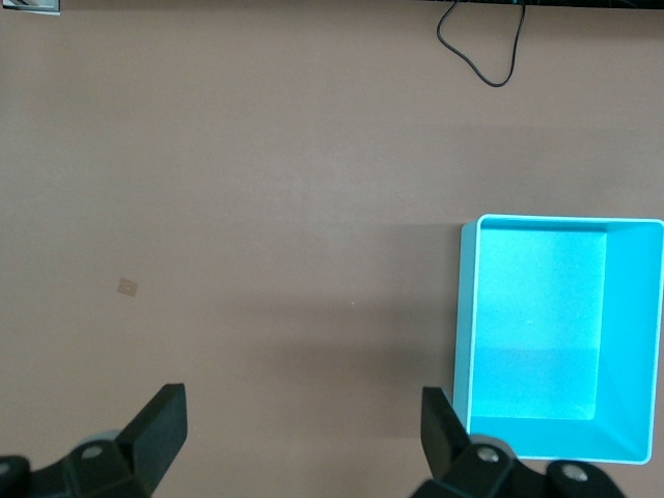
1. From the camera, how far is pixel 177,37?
610 millimeters.
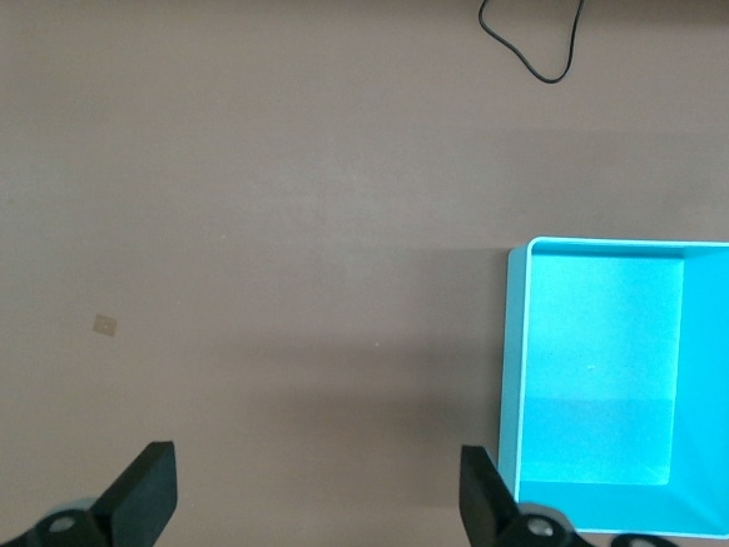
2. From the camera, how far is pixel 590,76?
610 millimeters.
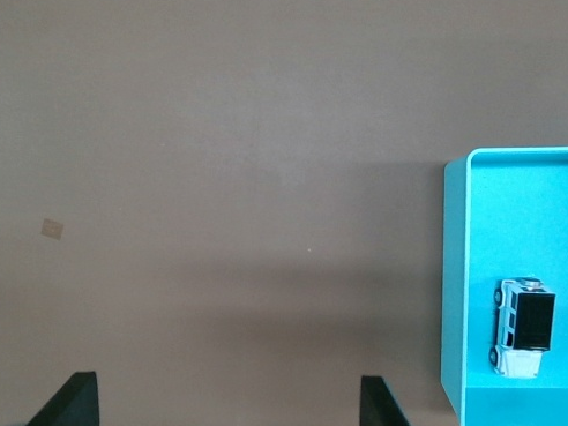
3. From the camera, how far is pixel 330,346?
600 millimeters.
